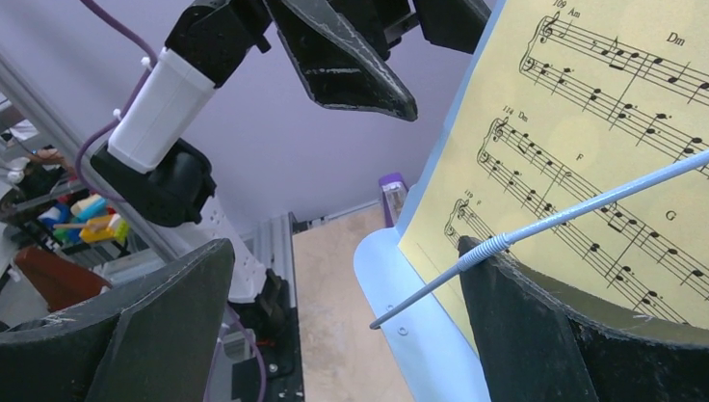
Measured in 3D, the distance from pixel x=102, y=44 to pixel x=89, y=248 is 79.5 centimeters.
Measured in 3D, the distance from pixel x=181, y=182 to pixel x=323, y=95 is 31.4 centimeters.
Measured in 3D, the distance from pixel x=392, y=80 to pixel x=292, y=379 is 63.8 centimeters.
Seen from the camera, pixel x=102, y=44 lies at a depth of 68.4 centimeters.
